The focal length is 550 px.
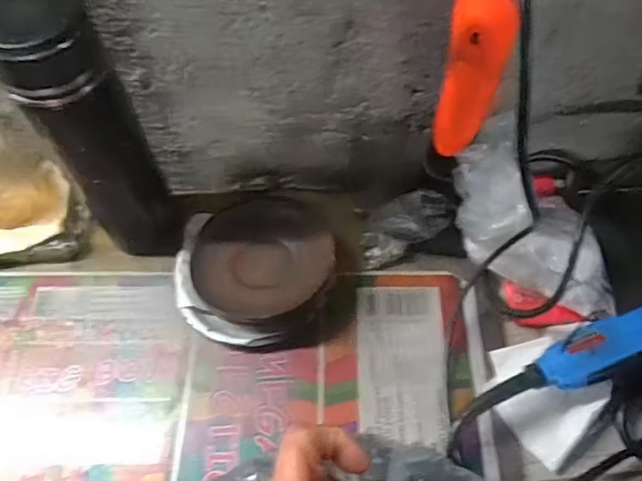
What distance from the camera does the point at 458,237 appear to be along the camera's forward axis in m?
0.477

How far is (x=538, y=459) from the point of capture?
15.72 inches

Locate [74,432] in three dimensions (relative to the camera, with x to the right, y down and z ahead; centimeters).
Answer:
(-18.3, 14.3, 42.1)

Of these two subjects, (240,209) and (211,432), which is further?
(240,209)

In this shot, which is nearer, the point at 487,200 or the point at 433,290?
the point at 487,200

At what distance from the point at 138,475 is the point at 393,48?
0.364 metres

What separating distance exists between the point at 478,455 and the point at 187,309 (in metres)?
0.255

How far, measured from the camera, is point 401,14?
14.98 inches

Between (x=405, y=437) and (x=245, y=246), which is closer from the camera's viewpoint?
(x=405, y=437)

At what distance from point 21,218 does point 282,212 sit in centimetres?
23.0

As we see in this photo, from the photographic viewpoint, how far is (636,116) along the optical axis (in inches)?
18.39

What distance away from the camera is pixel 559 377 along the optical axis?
1.252ft

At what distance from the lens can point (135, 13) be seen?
1.257 ft

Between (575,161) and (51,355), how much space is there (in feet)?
1.606

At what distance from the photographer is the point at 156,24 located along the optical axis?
1.285 ft

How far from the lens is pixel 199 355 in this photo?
0.451m

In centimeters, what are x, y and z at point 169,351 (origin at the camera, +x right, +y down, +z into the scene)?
(-12.2, 9.1, 45.5)

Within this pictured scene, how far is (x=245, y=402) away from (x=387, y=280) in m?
0.157

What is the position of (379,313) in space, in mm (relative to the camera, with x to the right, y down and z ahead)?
(50, 62, 466)

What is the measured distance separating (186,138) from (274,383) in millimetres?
223

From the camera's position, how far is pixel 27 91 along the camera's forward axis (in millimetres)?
342
